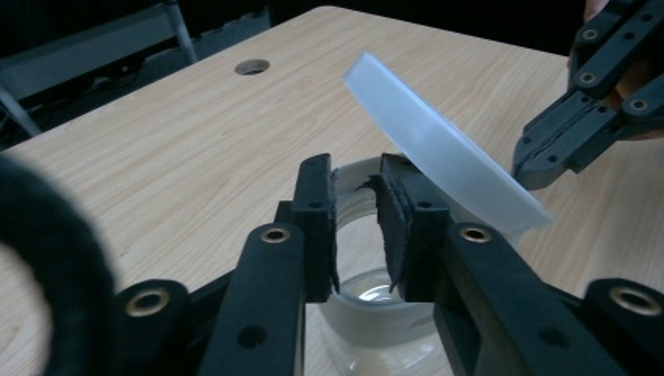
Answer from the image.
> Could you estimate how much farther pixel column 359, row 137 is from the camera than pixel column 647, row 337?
About 300 millimeters.
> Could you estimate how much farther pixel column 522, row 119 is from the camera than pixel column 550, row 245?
About 106 millimeters.
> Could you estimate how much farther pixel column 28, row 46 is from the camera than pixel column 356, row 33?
About 824 millimeters.
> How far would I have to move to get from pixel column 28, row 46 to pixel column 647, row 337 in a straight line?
Just about 1920 millimeters.
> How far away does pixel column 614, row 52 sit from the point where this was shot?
Its depth is about 140 millimeters.
